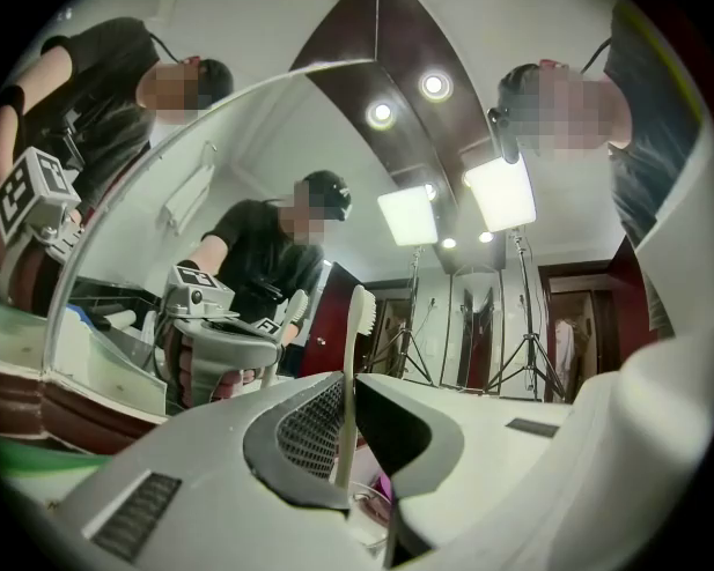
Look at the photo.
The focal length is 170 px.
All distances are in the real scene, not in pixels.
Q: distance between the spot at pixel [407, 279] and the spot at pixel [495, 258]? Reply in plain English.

They're about 1.01 m apart.

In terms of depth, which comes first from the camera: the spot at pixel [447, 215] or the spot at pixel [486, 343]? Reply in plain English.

The spot at pixel [447, 215], it seems.

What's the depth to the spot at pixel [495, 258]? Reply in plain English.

Roughly 1.27 m.

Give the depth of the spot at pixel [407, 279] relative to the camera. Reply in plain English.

Approximately 2.10 m.

